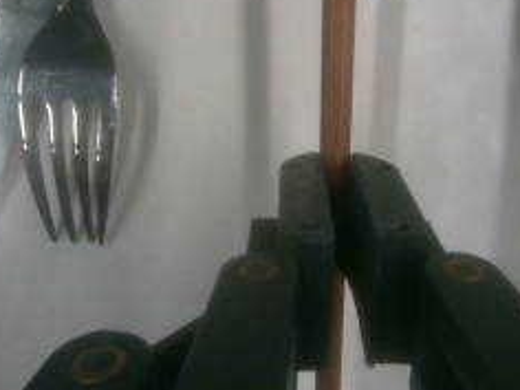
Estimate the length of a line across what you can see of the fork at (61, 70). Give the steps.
Physical size ≈ 2.2 cm
Edge pixels: (23, 70), (113, 70)
Apparent size = 113 − 23 = 90 px
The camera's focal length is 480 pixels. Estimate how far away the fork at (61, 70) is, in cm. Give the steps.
Depth = focal length × physical size / apparent size = 480 × 2.2 / 90 = 11.7 cm
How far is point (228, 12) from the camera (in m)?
0.143
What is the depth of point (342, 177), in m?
0.092
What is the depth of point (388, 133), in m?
0.151
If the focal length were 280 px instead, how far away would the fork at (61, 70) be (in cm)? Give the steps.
Depth = focal length × physical size / apparent size = 280 × 2.2 / 90 = 6.8 cm
